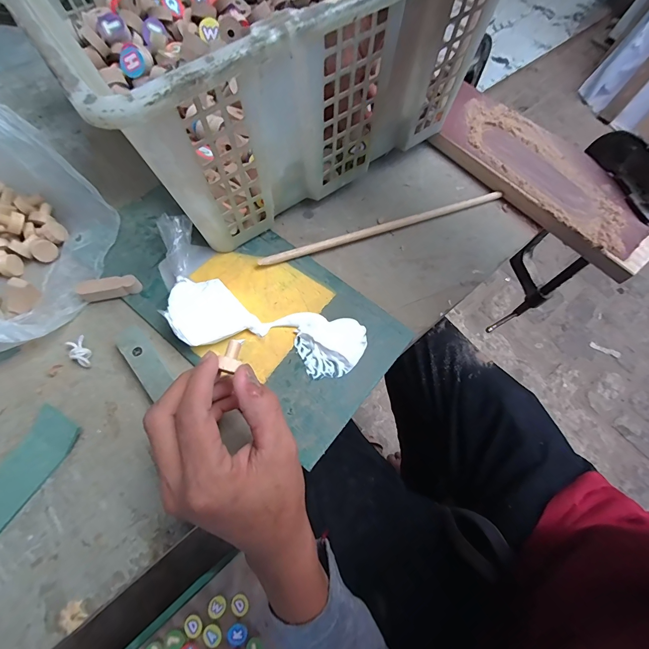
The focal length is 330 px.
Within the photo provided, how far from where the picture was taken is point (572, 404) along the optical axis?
1.041 meters

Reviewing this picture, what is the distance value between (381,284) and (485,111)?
26.9 cm

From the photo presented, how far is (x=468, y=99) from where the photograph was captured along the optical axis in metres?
0.408

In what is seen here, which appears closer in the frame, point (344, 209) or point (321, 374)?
point (321, 374)

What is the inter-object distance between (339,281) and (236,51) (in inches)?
7.27

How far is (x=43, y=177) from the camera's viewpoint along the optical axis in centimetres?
29.0

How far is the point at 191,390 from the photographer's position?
19.0 centimetres

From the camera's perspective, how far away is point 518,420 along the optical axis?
451 millimetres

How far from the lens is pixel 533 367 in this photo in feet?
3.603

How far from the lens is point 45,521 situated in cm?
23.0

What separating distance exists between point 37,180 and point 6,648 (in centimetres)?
34.3

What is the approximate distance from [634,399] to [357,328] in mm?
1249

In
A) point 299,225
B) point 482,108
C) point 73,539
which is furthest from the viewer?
point 482,108

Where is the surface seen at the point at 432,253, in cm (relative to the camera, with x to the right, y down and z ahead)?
(10.9, -7.2, 33.7)

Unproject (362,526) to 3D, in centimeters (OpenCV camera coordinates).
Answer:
(4.6, 24.8, 40.8)

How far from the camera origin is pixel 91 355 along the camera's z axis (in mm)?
275

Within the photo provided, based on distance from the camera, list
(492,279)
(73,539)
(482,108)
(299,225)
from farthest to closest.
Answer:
(492,279) > (482,108) > (299,225) > (73,539)

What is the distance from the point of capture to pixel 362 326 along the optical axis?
29.2 cm

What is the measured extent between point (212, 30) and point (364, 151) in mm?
261

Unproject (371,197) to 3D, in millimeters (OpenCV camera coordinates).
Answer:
(51, -140, 365)

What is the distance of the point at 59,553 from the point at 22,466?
0.067 meters

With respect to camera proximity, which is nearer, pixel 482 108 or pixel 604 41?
pixel 482 108

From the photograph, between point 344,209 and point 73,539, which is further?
point 344,209
